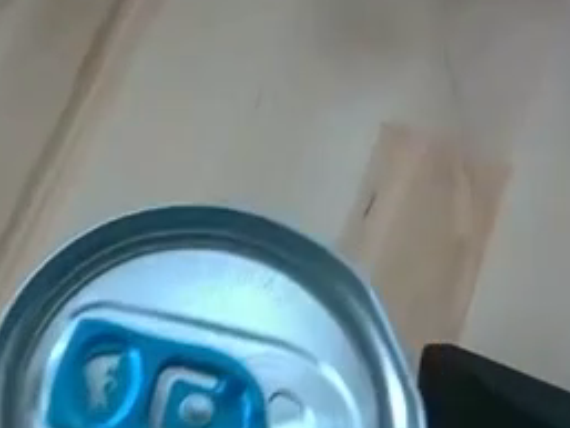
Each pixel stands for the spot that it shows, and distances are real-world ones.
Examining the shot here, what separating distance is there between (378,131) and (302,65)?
35 millimetres

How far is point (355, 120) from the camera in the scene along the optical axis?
10.05 inches

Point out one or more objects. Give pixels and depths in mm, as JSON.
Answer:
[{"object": "can", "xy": [187, 424], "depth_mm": 83}]

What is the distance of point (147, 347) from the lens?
86mm

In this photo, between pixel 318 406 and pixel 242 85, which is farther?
pixel 242 85

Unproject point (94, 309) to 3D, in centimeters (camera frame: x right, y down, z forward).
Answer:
(-2.4, 1.2, 8.7)

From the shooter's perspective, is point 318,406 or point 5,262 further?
point 5,262

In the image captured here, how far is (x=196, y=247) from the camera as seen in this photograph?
92 millimetres

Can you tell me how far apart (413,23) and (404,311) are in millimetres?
106

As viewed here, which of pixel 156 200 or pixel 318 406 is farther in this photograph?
pixel 156 200

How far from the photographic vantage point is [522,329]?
23.8cm

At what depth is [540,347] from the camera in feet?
0.778

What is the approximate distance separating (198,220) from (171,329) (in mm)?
14

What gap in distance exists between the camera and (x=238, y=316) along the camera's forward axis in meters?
0.090

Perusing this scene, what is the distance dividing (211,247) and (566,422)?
44 millimetres

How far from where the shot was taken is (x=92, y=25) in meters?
0.252

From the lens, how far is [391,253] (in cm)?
24.0

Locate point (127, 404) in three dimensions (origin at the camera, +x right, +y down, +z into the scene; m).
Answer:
(-0.019, 0.023, 0.083)
